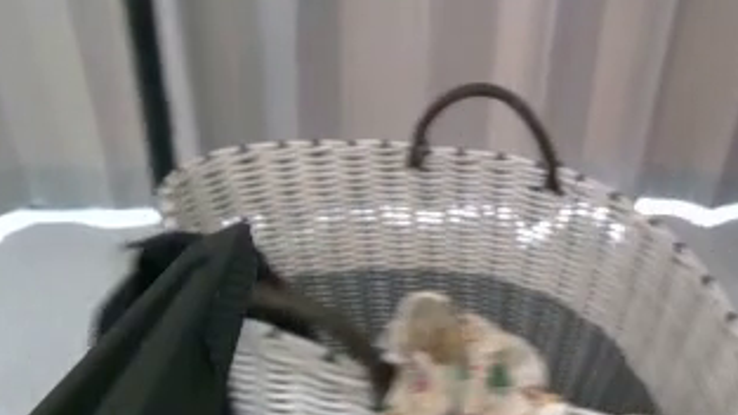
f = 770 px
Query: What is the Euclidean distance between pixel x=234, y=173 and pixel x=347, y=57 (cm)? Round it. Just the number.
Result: 60
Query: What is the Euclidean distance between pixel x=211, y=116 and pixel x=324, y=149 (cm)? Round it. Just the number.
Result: 61
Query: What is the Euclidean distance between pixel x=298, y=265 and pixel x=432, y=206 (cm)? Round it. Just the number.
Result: 16
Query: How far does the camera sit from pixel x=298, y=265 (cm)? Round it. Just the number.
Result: 80
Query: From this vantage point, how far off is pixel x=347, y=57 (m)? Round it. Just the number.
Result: 1.30
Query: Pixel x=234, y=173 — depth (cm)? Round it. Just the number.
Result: 75
